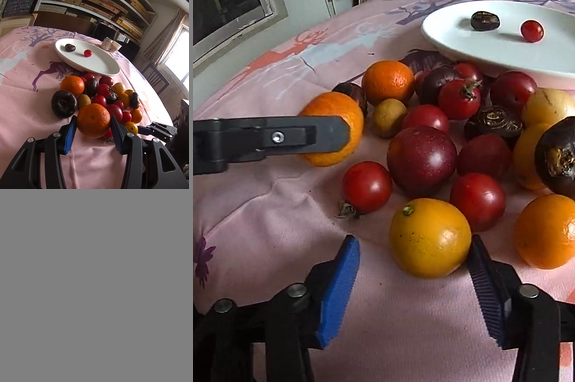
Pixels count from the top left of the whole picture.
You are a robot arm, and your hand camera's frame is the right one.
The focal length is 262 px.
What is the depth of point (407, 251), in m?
0.10
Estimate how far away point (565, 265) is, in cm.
11.3
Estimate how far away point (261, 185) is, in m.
0.17
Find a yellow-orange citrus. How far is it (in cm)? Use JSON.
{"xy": [429, 237], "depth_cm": 10.3}
